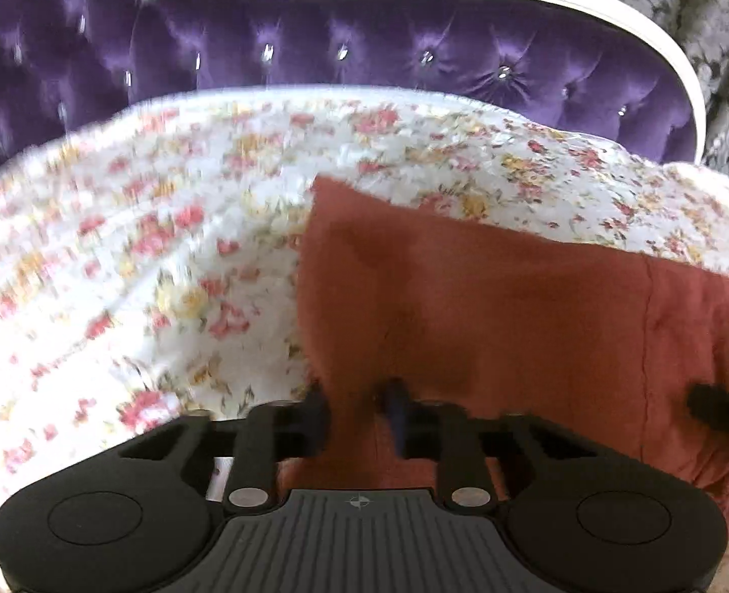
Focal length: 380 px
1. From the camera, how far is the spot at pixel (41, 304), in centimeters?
15.0
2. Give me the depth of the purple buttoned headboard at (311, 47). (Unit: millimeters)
369
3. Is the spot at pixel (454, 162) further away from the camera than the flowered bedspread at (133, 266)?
yep
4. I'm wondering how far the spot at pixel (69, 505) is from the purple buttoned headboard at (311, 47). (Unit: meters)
0.463
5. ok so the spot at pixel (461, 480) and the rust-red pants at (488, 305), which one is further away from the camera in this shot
rust-red pants at (488, 305)
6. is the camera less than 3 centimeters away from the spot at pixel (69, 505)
nope
